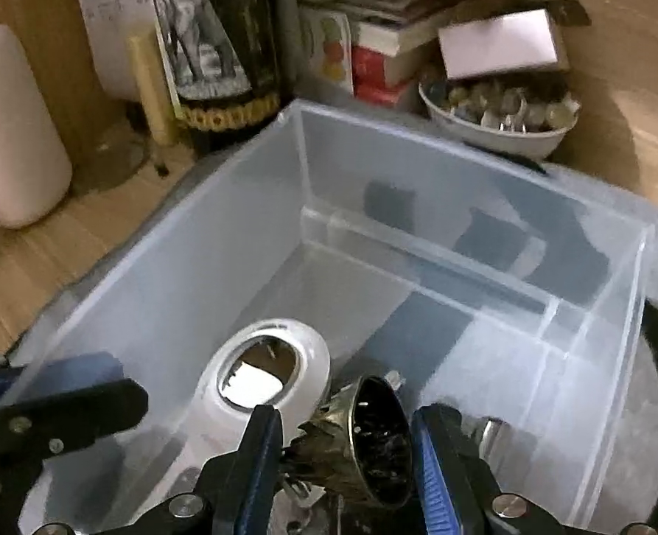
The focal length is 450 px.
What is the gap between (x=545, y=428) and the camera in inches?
6.62

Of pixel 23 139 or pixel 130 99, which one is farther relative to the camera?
pixel 130 99

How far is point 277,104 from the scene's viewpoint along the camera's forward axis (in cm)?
26.7

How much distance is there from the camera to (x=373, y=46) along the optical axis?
25.6cm

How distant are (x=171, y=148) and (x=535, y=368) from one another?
309 mm

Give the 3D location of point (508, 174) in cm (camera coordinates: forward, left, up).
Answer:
(16.1, -6.8, 3.7)

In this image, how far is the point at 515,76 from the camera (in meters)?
0.26

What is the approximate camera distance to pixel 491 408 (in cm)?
17.6

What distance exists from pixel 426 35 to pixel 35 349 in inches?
11.69

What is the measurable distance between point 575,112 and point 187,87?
0.24m

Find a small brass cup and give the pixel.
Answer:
(366, 449)

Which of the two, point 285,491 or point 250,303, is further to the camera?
point 250,303

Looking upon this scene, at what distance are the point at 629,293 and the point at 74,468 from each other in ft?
0.76

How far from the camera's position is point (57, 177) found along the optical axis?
12.01 inches

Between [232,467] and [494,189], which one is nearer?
[232,467]

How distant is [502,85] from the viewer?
25.7cm

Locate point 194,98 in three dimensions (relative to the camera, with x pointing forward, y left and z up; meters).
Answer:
(0.248, 0.079, 0.101)

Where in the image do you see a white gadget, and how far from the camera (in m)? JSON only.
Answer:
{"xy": [267, 382], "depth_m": 0.152}

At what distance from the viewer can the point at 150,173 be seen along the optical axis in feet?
1.08
